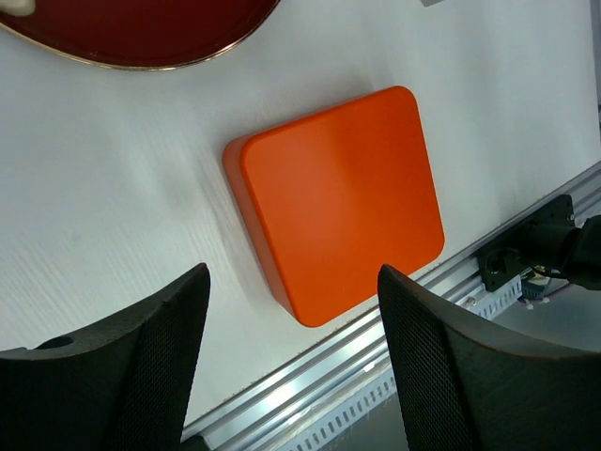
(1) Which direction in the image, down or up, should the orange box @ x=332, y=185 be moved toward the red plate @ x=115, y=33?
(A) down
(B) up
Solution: (B) up
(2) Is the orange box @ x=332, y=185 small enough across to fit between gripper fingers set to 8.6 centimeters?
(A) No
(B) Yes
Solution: (A) No
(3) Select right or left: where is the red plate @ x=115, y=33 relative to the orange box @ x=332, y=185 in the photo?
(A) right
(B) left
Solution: (B) left
